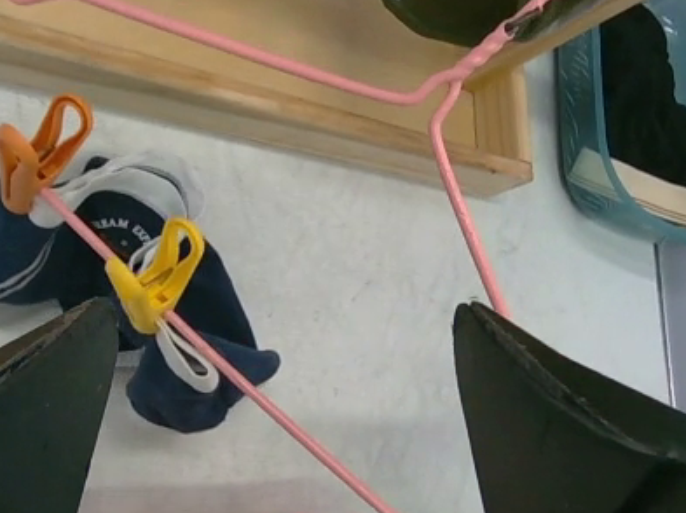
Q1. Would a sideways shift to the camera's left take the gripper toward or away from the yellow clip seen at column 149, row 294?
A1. toward

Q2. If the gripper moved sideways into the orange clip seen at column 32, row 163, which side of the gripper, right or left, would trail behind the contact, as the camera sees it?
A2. right

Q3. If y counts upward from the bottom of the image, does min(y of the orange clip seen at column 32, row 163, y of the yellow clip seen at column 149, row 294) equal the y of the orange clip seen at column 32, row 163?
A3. no

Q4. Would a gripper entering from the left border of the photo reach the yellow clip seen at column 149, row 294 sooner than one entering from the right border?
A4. yes

